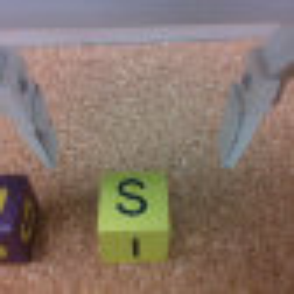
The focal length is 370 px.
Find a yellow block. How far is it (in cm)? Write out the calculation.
Pixel: (134, 218)
Endpoints: (134, 173), (134, 260)
Size in the image = 260 - 173 = 87 px
Actual size ~ 4.4 cm
Depth = focal length * actual size / size in the image = 370 * 4.4 / 87 = 18.7 cm
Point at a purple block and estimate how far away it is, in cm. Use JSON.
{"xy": [15, 218], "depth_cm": 17.2}
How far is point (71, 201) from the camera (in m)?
0.219
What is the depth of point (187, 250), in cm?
19.9
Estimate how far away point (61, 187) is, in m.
0.225
